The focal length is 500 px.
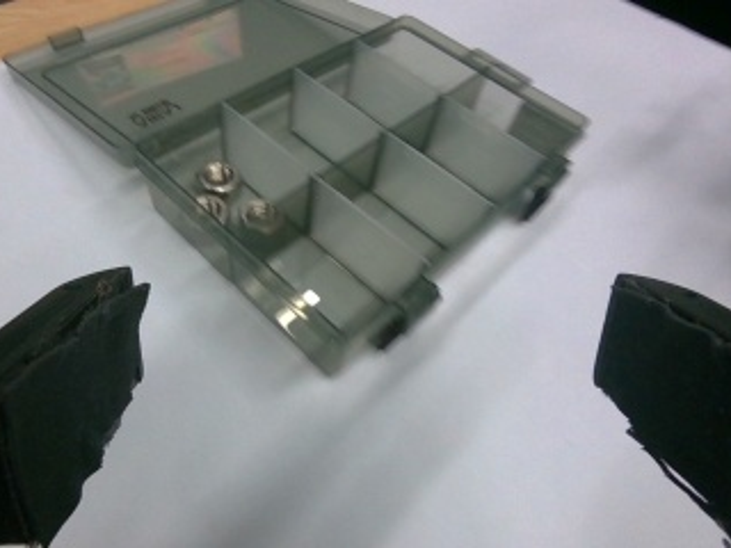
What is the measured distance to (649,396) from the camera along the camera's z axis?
8.3cm

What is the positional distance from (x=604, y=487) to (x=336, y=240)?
0.15 meters

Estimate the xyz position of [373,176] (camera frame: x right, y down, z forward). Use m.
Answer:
(0.004, -0.051, 0.263)

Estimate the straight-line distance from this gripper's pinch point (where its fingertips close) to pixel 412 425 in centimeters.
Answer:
10.6

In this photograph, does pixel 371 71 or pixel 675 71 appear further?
pixel 675 71

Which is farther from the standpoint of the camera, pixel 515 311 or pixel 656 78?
pixel 656 78

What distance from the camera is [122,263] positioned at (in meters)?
0.22

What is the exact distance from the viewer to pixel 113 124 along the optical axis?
248 mm

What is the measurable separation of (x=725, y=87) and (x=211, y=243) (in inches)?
16.34

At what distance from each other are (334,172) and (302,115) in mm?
51

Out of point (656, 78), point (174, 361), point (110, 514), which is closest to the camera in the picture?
point (110, 514)

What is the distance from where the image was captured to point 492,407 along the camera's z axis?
21.5 centimetres

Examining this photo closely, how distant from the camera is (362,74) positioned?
29.4 centimetres

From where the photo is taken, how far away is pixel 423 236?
0.853 feet

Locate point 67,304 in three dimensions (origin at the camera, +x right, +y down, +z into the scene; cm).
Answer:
(-4.5, 0.5, 7.1)

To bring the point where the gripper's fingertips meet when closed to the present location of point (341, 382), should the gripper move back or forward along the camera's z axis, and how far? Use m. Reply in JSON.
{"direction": "forward", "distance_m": 0.093}

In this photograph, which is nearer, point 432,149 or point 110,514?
point 110,514

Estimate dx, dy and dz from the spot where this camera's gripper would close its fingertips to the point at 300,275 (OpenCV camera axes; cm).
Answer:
(-3.0, -0.7, 11.7)

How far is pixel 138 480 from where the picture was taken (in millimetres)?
171

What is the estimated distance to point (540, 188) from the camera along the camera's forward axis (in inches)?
10.18

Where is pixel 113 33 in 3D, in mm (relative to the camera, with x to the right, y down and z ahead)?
(-164, -157, 308)

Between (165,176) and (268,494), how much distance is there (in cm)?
13.3

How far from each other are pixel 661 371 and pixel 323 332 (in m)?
0.12

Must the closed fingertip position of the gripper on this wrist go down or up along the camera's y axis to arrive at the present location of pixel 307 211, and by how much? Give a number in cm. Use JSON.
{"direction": "up", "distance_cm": 3.7}

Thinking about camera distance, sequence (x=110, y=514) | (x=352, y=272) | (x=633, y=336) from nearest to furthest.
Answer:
(x=633, y=336) → (x=110, y=514) → (x=352, y=272)

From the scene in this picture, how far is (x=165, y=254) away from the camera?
225mm

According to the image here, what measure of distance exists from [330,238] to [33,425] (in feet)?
0.59
